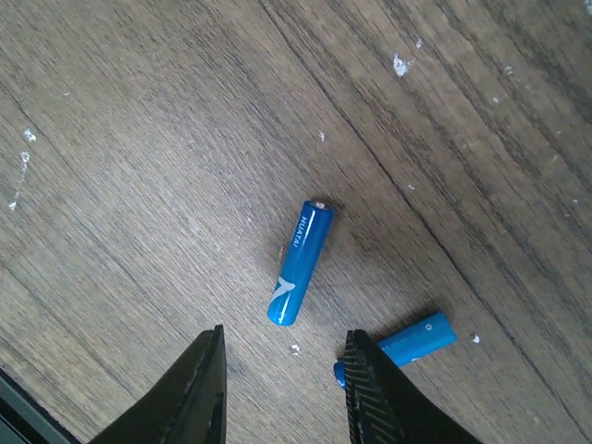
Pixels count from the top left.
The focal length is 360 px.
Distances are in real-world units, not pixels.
[request] how far the point at (449, 346) from the point at (563, 429)
A rough figure will do.
[reply] 5 centimetres
[request] In this picture, how far from the camera is the point at (563, 429)? A rough figure will do.
[reply] 13 centimetres
[request] camera-to-point at (86, 360) minus camera-to-point at (61, 77)? A rough figure will do.
[reply] 3 centimetres
[request] Which has the larger distance to the camera, the point at (239, 106) or the point at (237, 401)?
[reply] the point at (237, 401)
[request] Give me the range from the camera to the point at (449, 346). A rough figure will do.
[reply] 13 centimetres
[request] What's the as-the-crow-flies distance from the point at (86, 360) to the point at (239, 106)? A rough figure will do.
[reply] 12 centimetres
[request] How far are the point at (61, 77) and the point at (237, 401) from each other? A rough figure will do.
[reply] 14 centimetres
[request] What's the camera's distance to the point at (302, 319)? A rough figure will do.
[reply] 13 centimetres
